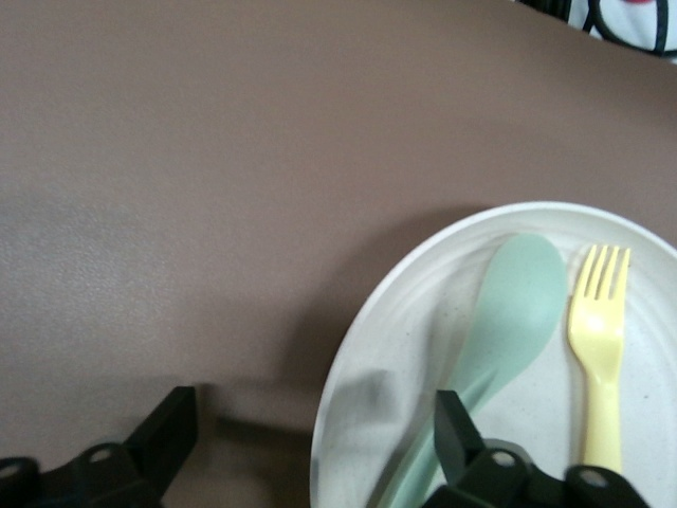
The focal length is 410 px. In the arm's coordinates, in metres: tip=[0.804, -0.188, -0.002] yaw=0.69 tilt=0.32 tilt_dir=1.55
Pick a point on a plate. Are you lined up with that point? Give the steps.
Plate: at (400, 346)
Spot straight below the gripper: (316, 413)
Gap right in the picture ≈ 0.035 m
Gap up in the picture ≈ 0.025 m
Picture right, in the arm's axes = (cos(yaw), sin(yaw)) = (cos(0.69), sin(0.69)) = (0.771, 0.637)
Picture up, in the arm's axes = (-sin(yaw), cos(yaw)) = (-0.637, 0.771)
Move = gap right × picture right + gap up × picture up = 0.035 × (0.771, 0.637) + 0.025 × (-0.637, 0.771) = (0.011, 0.042) m
Goal = tip + move = (0.804, -0.188) + (0.011, 0.042) = (0.815, -0.146) m
Distance to move = √(0.011² + 0.042²) = 0.043 m
Lined up (within 0.02 m)? 0.043 ≥ 0.02, so no
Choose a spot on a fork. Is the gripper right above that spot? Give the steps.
Fork: at (598, 302)
Spot straight below the gripper: (316, 413)
Gap right in the picture ≈ 0.129 m
Gap up in the picture ≈ 0.043 m
Picture right, in the arm's axes = (cos(yaw), sin(yaw)) = (cos(0.69), sin(0.69)) = (0.771, 0.637)
Picture up, in the arm's axes = (-sin(yaw), cos(yaw)) = (-0.637, 0.771)
Move = gap right × picture right + gap up × picture up = 0.129 × (0.771, 0.637) + 0.043 × (-0.637, 0.771) = (0.072, 0.115) m
Goal = tip + move = (0.804, -0.188) + (0.072, 0.115) = (0.876, -0.073) m
Distance to move = √(0.072² + 0.115²) = 0.136 m
Lined up (within 0.02 m)? 0.136 ≥ 0.02, so no
